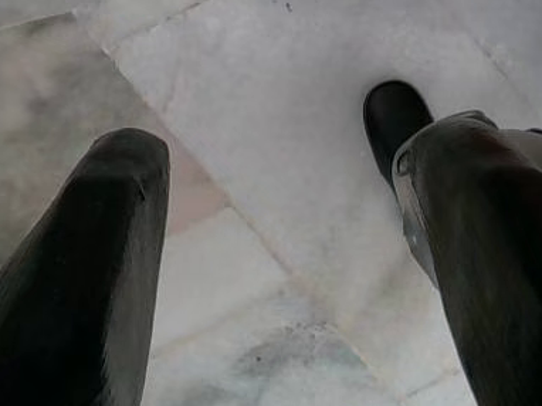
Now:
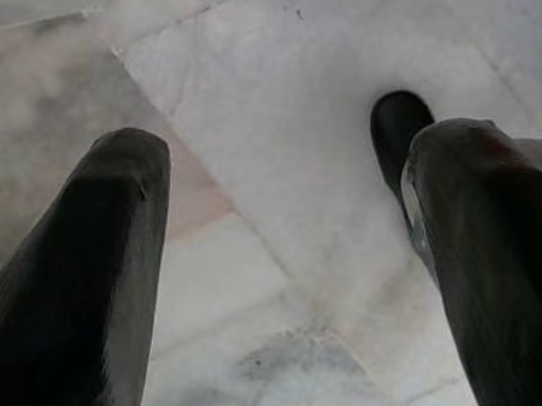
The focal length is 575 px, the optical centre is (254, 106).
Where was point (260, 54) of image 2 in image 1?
[251, 48]
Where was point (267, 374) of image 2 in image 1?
[268, 370]
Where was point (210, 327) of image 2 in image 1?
[209, 324]
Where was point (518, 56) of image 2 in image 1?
[511, 41]
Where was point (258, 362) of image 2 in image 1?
[259, 358]
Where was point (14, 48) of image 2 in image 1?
[6, 50]
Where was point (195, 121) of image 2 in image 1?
[187, 117]
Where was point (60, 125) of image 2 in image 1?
[53, 125]
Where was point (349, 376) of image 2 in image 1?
[350, 370]
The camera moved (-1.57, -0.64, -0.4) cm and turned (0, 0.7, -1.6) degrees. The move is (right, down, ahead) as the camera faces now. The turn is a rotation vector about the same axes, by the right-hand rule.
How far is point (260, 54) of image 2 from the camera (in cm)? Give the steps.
In image 1: (251, 48)
Lens distortion: small
Without the rotation = (251, 48) rotated by (0, -0.7, 1.6) degrees = (246, 48)
Parallax in x = 246 - 260 = -14 px
Pixels from centre = 246 - 254 = -8 px
Depth = (focal length · move right - pixels from centre · move ahead) / parallax = (575 · (-1.57) - (-8) · (-0.4)) / (-14) = (-902.75 - 3.2) / (-14) = -905.95 / (-14) = 64.7 cm
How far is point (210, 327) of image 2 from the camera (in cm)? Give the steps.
In image 1: (209, 324)
Lens distortion: small
Without the rotation = (209, 324) rotated by (0, -0.7, 1.6) degrees = (196, 323)
Parallax in x = 196 - 210 = -14 px
Pixels from centre = 196 - 254 = -58 px
Depth = (focal length · move right - pixels from centre · move ahead) / parallax = (575 · (-1.57) - (-58) · (-0.4)) / (-14) = (-902.75 - 23.2) / (-14) = -925.95 / (-14) = 66.1 cm
